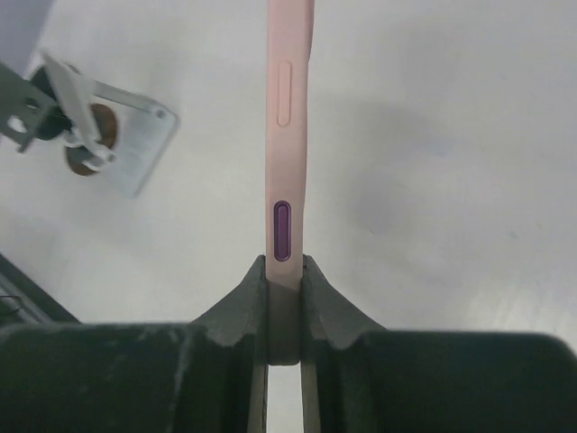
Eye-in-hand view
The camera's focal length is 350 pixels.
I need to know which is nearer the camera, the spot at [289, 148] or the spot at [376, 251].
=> spot at [289, 148]
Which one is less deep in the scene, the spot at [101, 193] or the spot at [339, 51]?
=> spot at [339, 51]
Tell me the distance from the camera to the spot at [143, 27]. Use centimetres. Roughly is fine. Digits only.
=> 44
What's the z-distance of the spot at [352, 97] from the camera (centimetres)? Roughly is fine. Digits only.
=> 31
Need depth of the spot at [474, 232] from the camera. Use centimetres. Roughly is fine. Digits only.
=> 25
